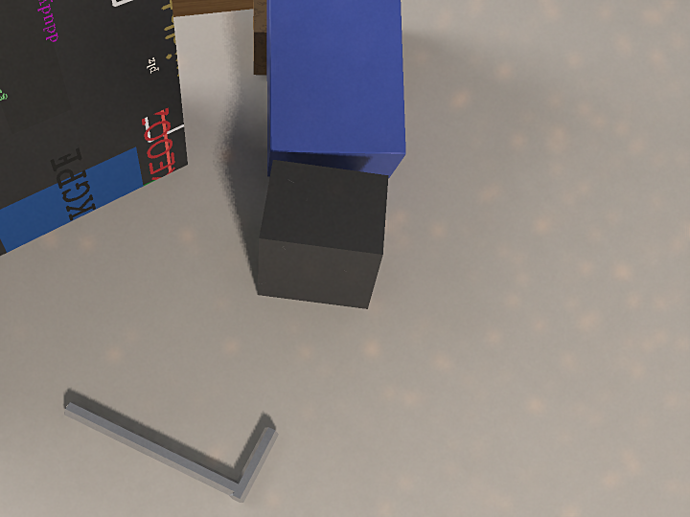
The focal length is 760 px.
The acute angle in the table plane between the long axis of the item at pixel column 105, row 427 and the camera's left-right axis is 24 degrees.
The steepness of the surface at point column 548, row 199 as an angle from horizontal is 0 degrees.
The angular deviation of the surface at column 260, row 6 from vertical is 90 degrees.
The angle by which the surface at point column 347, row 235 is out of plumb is 90 degrees.
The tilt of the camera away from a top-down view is 33 degrees.
